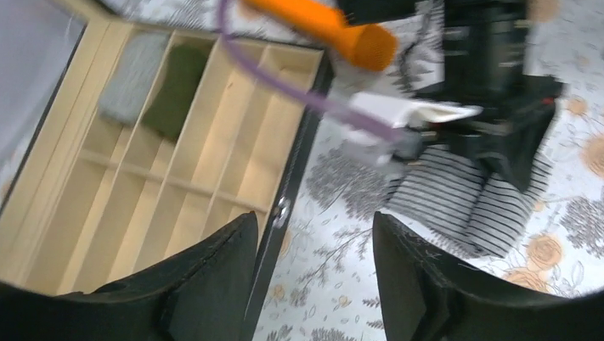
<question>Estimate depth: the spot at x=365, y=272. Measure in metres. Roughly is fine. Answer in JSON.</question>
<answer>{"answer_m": 0.35}</answer>
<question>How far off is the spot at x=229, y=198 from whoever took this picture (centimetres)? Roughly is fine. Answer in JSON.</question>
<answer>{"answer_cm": 36}</answer>
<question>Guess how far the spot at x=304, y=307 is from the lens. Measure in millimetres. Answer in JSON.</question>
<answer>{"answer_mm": 353}</answer>
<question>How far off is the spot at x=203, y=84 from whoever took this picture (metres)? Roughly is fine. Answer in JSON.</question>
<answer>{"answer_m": 0.39}</answer>
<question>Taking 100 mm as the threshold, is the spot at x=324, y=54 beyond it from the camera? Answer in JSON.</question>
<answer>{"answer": true}</answer>
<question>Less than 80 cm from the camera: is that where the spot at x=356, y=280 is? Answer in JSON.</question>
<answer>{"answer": true}</answer>
